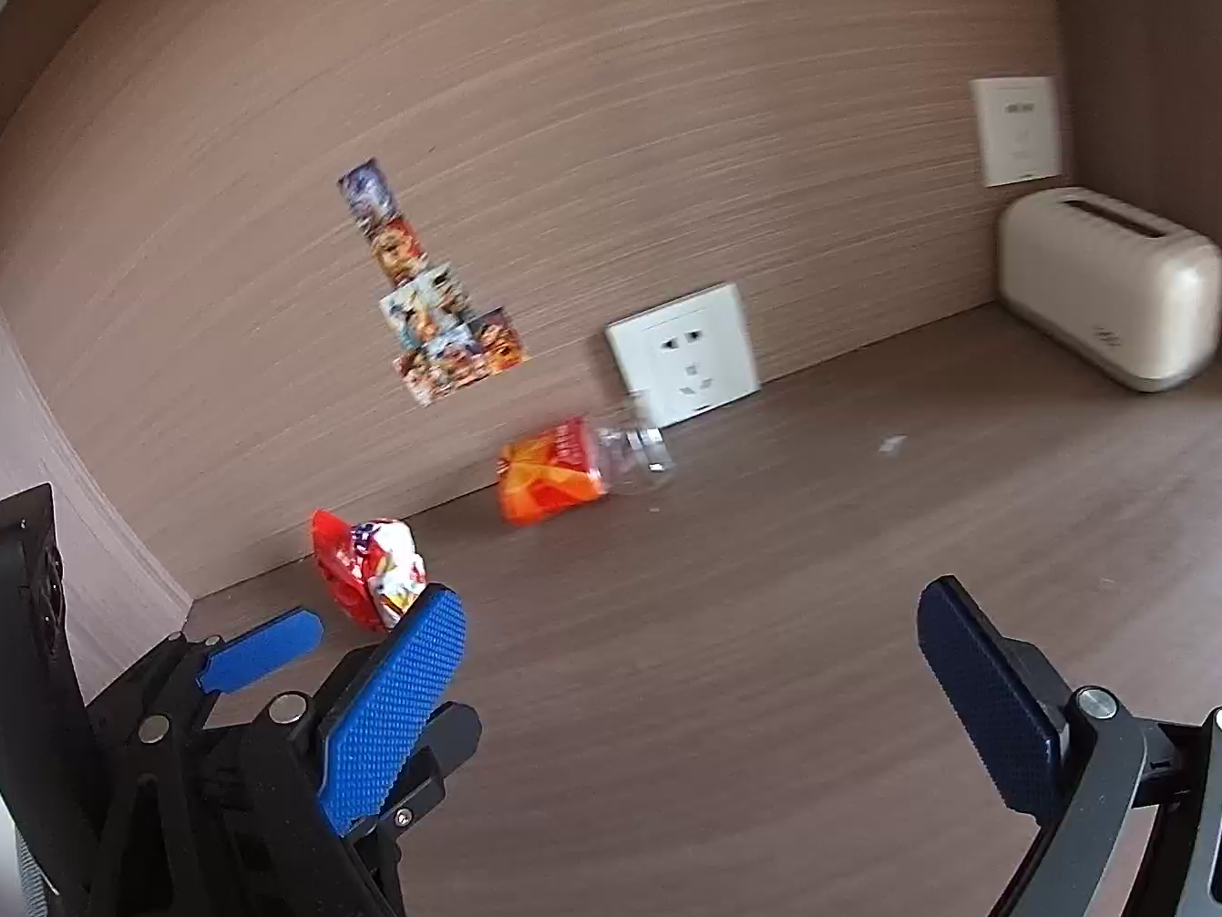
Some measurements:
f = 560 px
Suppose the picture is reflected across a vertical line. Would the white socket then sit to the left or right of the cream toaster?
Right
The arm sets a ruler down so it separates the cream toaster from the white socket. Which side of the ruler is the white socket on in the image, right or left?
Left
